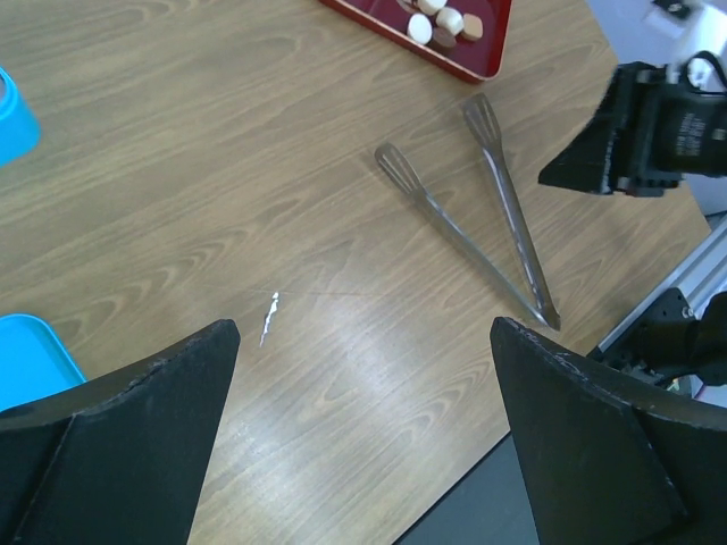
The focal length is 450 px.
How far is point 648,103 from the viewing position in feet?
1.10

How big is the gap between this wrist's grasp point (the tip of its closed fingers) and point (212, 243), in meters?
0.27

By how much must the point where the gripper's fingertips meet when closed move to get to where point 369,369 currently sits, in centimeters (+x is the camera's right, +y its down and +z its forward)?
(0.5, 7.2, 26.2)

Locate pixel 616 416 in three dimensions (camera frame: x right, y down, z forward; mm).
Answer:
(43, 25, 76)

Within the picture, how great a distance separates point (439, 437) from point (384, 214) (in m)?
0.23

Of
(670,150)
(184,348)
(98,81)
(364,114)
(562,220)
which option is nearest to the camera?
(184,348)

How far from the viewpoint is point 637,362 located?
1.678 feet

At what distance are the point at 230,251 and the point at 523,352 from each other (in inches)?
12.19

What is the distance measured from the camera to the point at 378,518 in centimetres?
38.9

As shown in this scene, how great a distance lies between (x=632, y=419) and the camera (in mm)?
72

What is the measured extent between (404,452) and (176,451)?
1.113 ft

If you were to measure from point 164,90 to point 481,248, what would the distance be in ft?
1.13

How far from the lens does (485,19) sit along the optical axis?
55.0cm

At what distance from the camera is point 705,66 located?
33.0 centimetres

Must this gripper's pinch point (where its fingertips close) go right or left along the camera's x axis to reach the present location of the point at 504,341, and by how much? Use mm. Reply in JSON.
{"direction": "right", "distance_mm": 45}

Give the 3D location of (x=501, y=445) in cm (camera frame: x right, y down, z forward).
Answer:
(13.7, 17.6, 44.7)

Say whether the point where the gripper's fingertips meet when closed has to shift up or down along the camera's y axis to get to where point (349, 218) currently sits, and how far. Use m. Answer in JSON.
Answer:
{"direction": "up", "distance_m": 0.070}

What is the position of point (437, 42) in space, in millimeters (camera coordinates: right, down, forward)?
(81, -258, 497)

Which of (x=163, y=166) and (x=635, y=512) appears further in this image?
(x=163, y=166)

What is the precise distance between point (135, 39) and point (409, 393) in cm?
40.2

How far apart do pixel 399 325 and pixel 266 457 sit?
16.7 cm

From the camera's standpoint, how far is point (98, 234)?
1.137 feet

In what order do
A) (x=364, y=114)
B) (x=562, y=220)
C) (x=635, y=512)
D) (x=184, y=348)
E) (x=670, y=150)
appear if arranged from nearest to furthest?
1. (x=635, y=512)
2. (x=184, y=348)
3. (x=670, y=150)
4. (x=364, y=114)
5. (x=562, y=220)

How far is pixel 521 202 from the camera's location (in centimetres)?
52.0

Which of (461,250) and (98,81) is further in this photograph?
(461,250)

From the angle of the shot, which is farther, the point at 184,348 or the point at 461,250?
the point at 461,250

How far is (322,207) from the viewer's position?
423mm
